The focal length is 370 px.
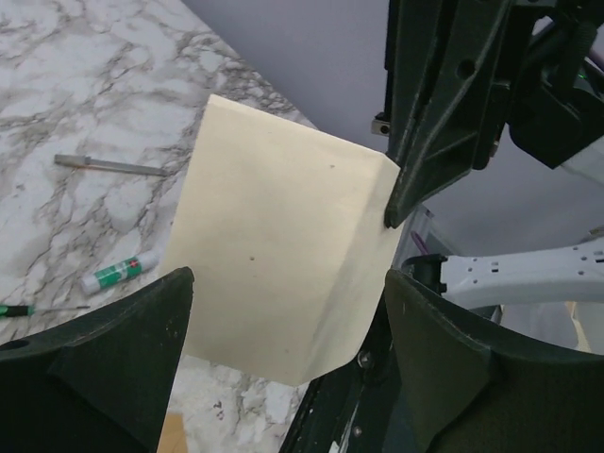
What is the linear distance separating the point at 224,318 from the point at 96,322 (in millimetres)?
69

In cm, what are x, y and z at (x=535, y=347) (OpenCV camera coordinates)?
(4.5, 2.3, 7.1)

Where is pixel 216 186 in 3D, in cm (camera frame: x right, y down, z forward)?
(-3.6, -1.8, 14.9)

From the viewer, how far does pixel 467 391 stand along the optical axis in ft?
0.24

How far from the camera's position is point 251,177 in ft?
0.49

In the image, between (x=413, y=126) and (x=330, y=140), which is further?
(x=413, y=126)

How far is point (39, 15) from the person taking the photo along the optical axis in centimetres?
51.2

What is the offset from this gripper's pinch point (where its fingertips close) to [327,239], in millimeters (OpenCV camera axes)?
(16, -16, 2)

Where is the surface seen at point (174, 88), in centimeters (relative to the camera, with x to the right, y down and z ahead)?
(-20.9, -22.8, 58.6)

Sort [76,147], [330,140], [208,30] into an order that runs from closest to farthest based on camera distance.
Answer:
1. [330,140]
2. [76,147]
3. [208,30]

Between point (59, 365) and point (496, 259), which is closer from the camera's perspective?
point (59, 365)

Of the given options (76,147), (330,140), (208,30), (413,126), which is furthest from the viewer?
(208,30)

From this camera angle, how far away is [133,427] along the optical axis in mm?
97

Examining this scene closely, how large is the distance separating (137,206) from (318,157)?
0.39m

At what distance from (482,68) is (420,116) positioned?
0.130 feet

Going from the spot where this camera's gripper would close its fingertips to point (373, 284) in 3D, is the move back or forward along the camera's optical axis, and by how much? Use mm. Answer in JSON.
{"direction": "forward", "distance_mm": 45}

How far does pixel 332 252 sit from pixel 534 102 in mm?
199

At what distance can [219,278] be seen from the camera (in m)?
0.15

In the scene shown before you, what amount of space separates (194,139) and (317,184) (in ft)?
1.53

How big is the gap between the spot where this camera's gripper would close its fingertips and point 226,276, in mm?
26

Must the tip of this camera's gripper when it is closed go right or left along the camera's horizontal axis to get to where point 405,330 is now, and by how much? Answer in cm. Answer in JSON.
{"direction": "right", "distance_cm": 3.9}

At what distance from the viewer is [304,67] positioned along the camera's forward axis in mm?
697

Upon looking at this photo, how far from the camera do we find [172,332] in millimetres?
124

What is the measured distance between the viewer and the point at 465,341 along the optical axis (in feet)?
0.25

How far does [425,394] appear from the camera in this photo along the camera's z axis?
0.10m

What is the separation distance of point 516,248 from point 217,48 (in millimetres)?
723
